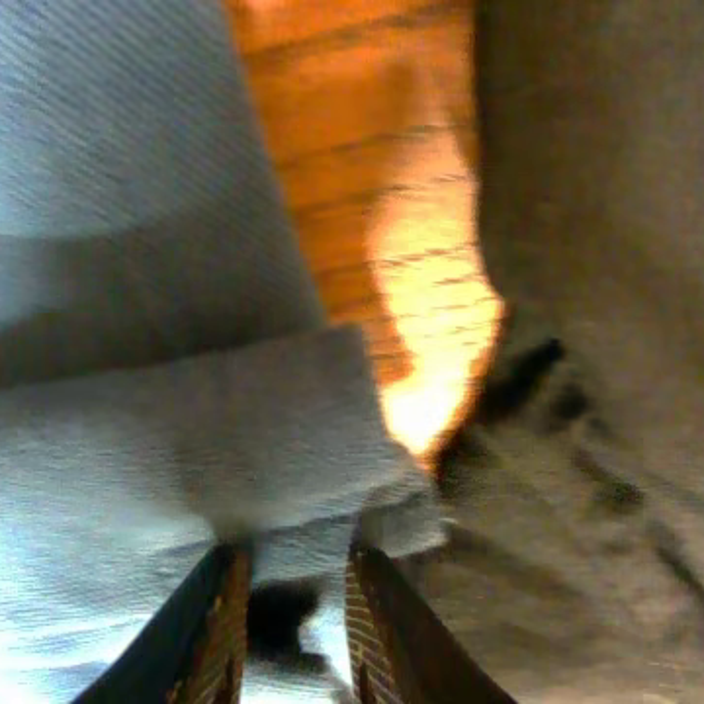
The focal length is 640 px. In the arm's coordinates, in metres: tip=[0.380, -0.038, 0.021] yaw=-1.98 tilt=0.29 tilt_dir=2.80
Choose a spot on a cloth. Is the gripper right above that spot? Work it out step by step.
Cloth: pixel (22, 388)
Going straight down, the gripper lands at: (292, 558)
Gap right in the picture ≈ -0.038 m
Gap up in the picture ≈ 0.026 m
Picture right, in the arm's axes = (cos(yaw), sin(yaw)) = (cos(-1.98), sin(-1.98)) = (-0.398, -0.917)
Picture up, in the arm's axes = (-sin(yaw), cos(yaw)) = (0.917, -0.398)
Move = gap right × picture right + gap up × picture up = -0.038 × (-0.398, -0.917) + 0.026 × (0.917, -0.398) = (0.039, 0.024) m
Goal = tip + move = (0.380, -0.038) + (0.039, 0.024) = (0.419, -0.014) m
Distance to move = √(0.039² + 0.024²) = 0.046 m
Lined up (within 0.02 m)? 0.046 ≥ 0.02, so no
